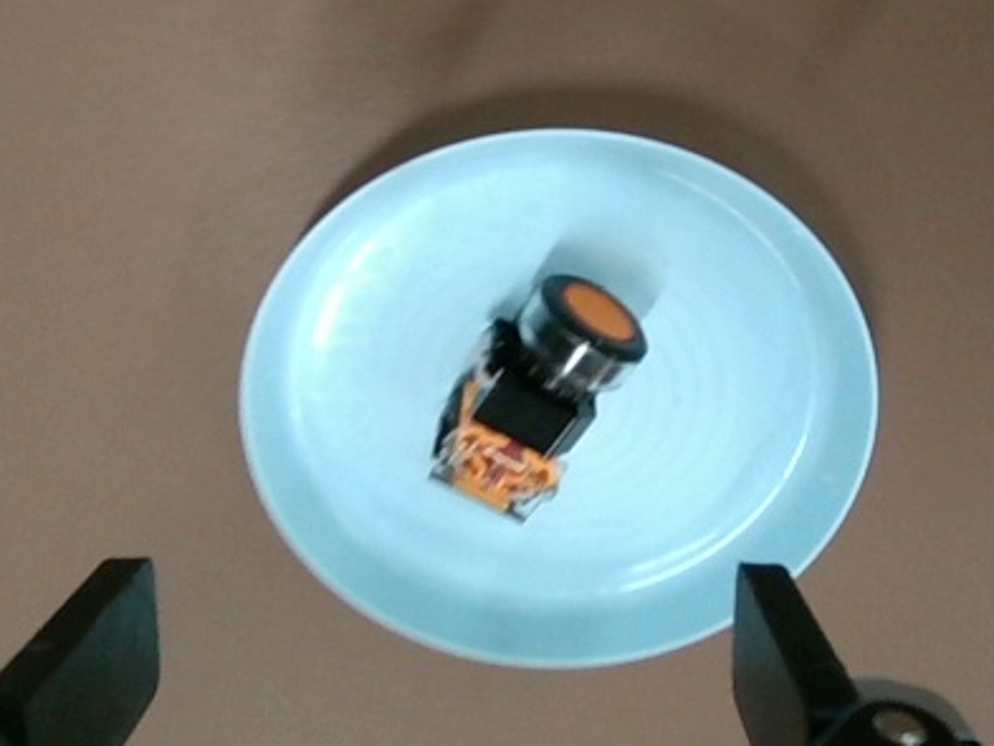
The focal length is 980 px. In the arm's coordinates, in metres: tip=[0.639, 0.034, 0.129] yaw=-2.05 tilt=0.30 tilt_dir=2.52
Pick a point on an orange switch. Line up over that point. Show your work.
Orange switch: pixel (542, 400)
Where the gripper would land: (490, 293)
Offset right in the image ≈ 0.015 m
Offset up in the image ≈ -0.022 m
Image right, in the arm's axes = (cos(yaw), sin(yaw)) = (cos(-2.05), sin(-2.05)) = (-0.461, -0.887)
Image up, in the arm's axes = (-sin(yaw), cos(yaw)) = (0.887, -0.461)
Move = offset right × image right + offset up × image up = 0.015 × (-0.461, -0.887) + (-0.022) × (0.887, -0.461) = (-0.026, -0.003) m
Target = tip + move = (0.639, 0.034) + (-0.026, -0.003) = (0.613, 0.031) m
Length of the move = √((-0.026)² + (-0.003)²) = 0.026 m
Already lined up (within 0.02 m)? 0.026 ≥ 0.02, so no
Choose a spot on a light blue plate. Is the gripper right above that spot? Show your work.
Light blue plate: pixel (754, 464)
Where the gripper would land: (490, 293)
Offset right in the image ≈ 0.081 m
Offset up in the image ≈ -0.060 m
Image right, in the arm's axes = (cos(yaw), sin(yaw)) = (cos(-2.05), sin(-2.05)) = (-0.461, -0.887)
Image up, in the arm's axes = (-sin(yaw), cos(yaw)) = (0.887, -0.461)
Move = offset right × image right + offset up × image up = 0.081 × (-0.461, -0.887) + (-0.060) × (0.887, -0.461) = (-0.091, -0.044) m
Target = tip + move = (0.639, 0.034) + (-0.091, -0.044) = (0.548, -0.010) m
Length of the move = √((-0.091)² + (-0.044)²) = 0.101 m
Lined up (within 0.02 m)? 0.101 ≥ 0.02, so no
